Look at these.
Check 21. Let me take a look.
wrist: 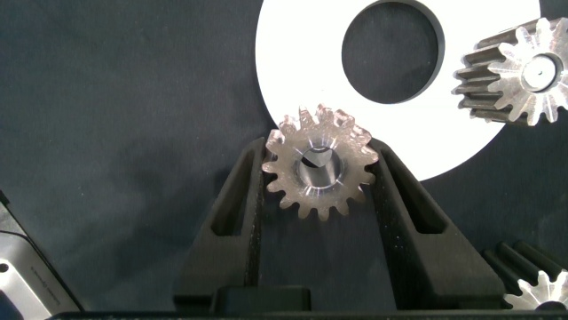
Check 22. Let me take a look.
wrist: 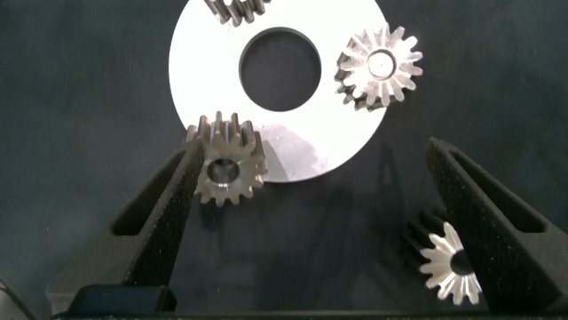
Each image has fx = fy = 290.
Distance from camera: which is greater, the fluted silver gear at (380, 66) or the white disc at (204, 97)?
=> The white disc lies farther out.
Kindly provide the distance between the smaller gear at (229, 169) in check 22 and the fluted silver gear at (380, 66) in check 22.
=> That's roughly 0.09 meters.
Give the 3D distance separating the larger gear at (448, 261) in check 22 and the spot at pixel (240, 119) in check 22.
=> Straight line: 0.15 meters.
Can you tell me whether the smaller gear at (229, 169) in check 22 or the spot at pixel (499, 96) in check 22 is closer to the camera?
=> The smaller gear at (229, 169) in check 22 is closest.
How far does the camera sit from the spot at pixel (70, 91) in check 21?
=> It's roughly 0.16 meters from the lens.
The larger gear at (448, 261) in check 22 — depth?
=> Around 0.16 meters.
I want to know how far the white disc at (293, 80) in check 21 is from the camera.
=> The camera is 0.15 meters from the white disc at (293, 80) in check 21.
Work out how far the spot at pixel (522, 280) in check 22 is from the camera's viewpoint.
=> It's roughly 0.07 meters from the lens.
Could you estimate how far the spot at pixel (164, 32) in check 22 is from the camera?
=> It's 0.18 meters away.
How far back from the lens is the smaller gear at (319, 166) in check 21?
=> About 0.11 meters from the camera.
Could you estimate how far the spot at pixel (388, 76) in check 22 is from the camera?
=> That's 0.15 meters.
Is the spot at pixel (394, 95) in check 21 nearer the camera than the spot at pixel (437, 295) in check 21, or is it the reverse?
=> It looks like the spot at pixel (437, 295) in check 21 is nearer.
